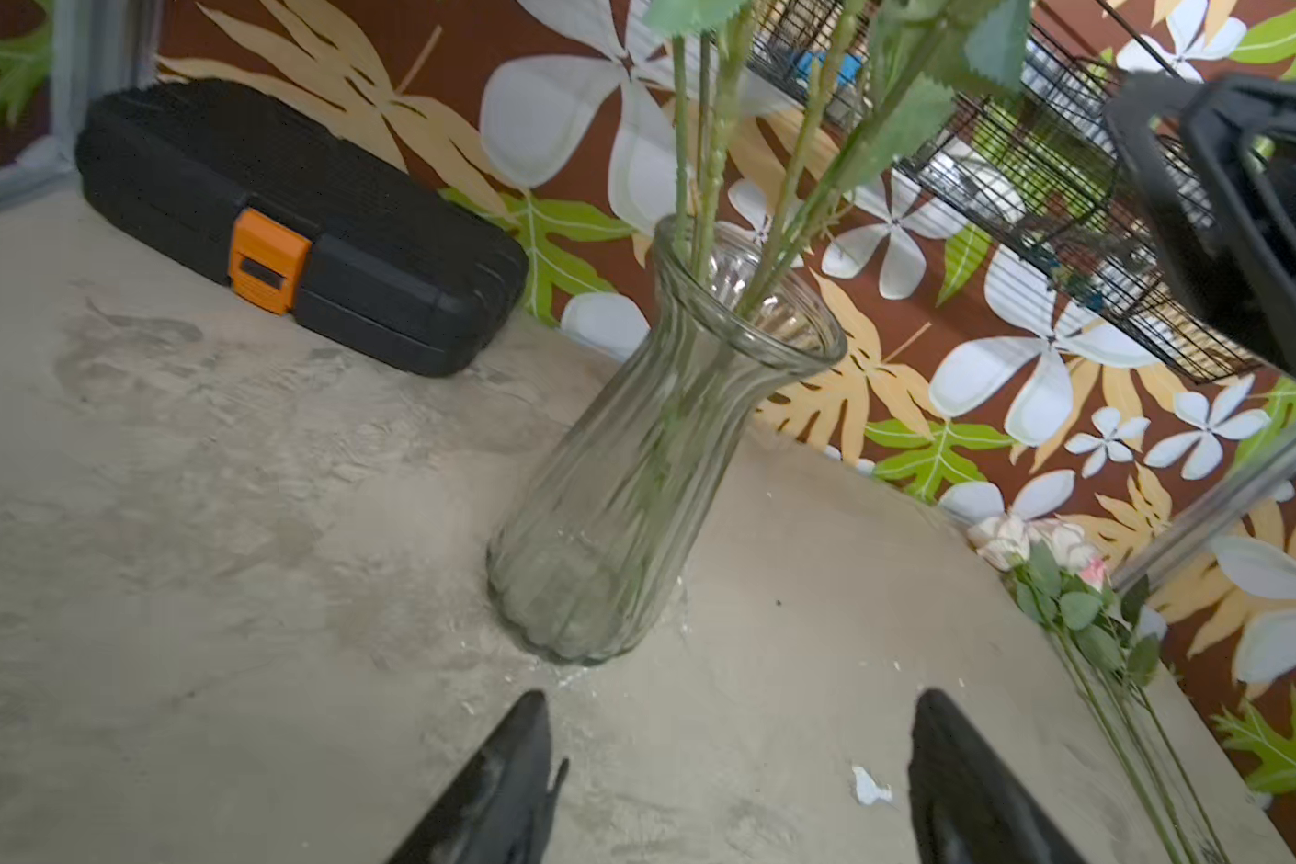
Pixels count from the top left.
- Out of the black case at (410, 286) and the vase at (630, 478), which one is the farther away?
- The black case
